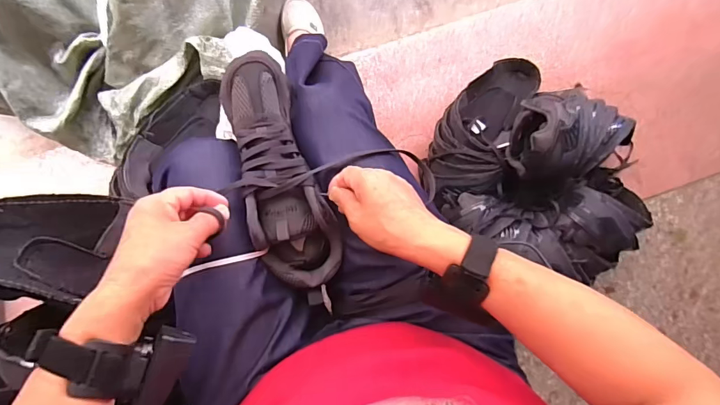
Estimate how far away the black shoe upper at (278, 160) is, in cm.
43.8
